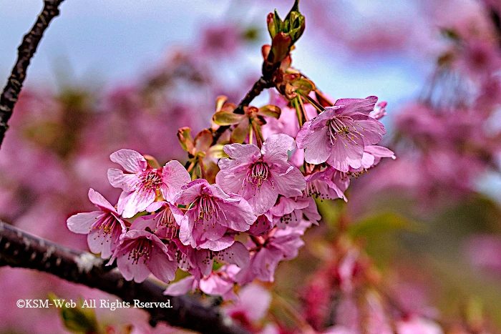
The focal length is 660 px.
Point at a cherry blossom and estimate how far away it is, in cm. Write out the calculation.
Position in the image: (144, 181)
Edge pixels: (108, 179), (189, 181)
Apparent size = √((189 − 108)² + (181 − 179)²) = 81 px
True size ≈ 3.0 cm
Depth = focal length × true size ÷ apparent size = 660 × 3.0 ÷ 81 = 24.4 cm
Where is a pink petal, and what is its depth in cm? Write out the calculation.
Position in the image: (357, 104)
Edge pixels: (335, 105), (375, 104)
Apparent size = √((375 − 335)² + (105 − 104)²) = 40 px
True size ≈ 1.4 cm
Depth = focal length × true size ÷ apparent size = 660 × 1.4 ÷ 40 = 23.1 cm
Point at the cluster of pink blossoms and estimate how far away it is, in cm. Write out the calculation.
Position in the image: (230, 202)
Edge pixels: (93, 251), (382, 134)
Apparent size = √((382 − 93)² + (251 − 134)²) = 312 px
True size ≈ 11.5 cm
Depth = focal length × true size ÷ apparent size = 660 × 11.5 ÷ 312 = 24.3 cm
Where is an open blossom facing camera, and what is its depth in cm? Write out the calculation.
Position in the image: (261, 172)
Edge pixels: (218, 172), (300, 172)
Apparent size = 300 − 218 = 82 px
True size ≈ 3.0 cm
Depth = focal length × true size ÷ apparent size = 660 × 3.0 ÷ 82 = 24.1 cm
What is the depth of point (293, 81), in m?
0.258
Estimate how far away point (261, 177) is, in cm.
24.3
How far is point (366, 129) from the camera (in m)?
0.250
